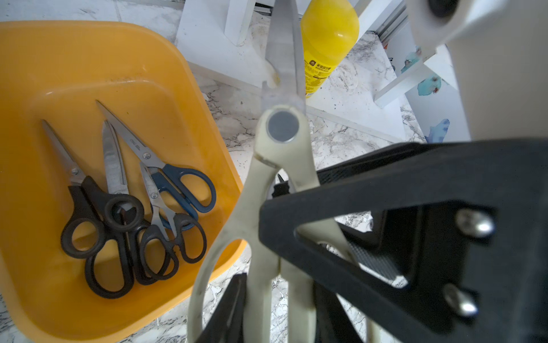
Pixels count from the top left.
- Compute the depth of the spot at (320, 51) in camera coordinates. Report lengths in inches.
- 9.3 inches
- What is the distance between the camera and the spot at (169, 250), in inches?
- 7.7 inches
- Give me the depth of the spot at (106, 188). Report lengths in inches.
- 7.8 inches
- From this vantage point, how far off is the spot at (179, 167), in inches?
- 9.0 inches
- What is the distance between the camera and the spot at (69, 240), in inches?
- 6.8 inches
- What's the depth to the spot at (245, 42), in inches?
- 12.3 inches
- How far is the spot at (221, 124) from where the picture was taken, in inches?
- 10.9 inches
